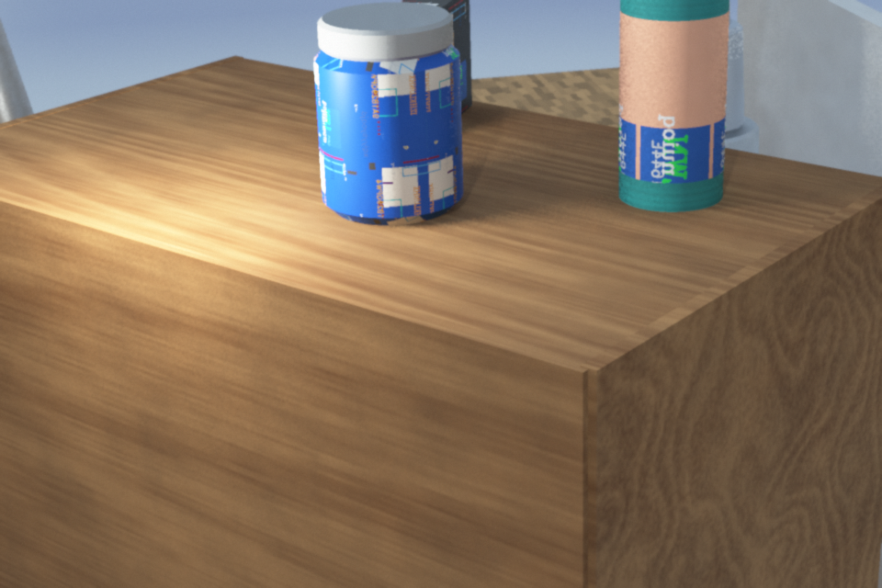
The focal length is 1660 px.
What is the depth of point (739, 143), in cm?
112.9
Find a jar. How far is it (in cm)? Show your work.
Position in the image: (389, 112)
Opposite edges: (318, 115), (461, 111)
Apparent size = √((461 − 318)² + (115 − 111)²) = 143 px
Physical size ≈ 6.9 cm
Depth = focal length × physical size / apparent size = 1660 × 6.9 / 143 = 80.1 cm
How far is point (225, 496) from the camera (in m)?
0.83
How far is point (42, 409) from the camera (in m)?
0.91
